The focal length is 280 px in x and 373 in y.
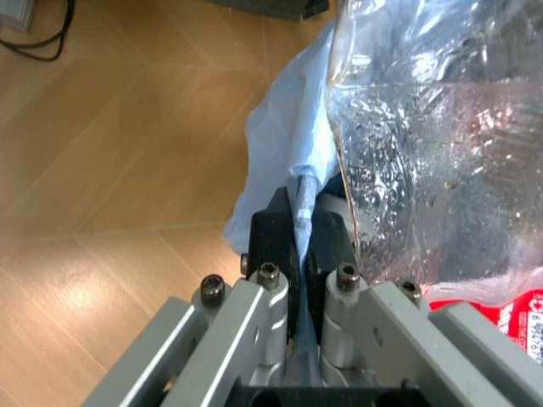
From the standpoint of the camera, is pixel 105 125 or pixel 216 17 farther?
pixel 216 17

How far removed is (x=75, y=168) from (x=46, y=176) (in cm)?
6.7

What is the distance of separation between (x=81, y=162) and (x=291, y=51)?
2.485ft

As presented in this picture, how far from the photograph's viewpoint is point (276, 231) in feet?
0.32

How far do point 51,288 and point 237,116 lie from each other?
63.2 cm

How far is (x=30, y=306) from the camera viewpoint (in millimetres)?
661

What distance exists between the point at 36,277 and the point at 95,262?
13.0 cm

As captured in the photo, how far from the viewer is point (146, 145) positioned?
31.83 inches

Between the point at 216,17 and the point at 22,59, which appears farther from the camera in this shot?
the point at 216,17

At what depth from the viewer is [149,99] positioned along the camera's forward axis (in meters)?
0.83

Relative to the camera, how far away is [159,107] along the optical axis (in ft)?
2.75

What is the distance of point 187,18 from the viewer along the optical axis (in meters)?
0.91

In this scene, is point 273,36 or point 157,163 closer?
point 157,163

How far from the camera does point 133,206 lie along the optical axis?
2.529ft

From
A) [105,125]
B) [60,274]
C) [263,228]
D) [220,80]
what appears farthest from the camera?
[220,80]

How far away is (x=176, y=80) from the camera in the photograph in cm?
87.0

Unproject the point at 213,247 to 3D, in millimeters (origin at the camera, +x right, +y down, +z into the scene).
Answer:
(-168, 93, 829)

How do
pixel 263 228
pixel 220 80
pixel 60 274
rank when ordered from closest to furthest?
1. pixel 263 228
2. pixel 60 274
3. pixel 220 80

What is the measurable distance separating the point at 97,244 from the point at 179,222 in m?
0.21

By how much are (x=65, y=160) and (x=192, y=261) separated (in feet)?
1.30

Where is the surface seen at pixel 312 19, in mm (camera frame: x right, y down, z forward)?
(177, -564, 1098)

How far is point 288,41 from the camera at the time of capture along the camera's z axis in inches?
40.90

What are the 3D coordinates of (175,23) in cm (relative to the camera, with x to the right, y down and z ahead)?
(-31.0, -45.4, 89.7)
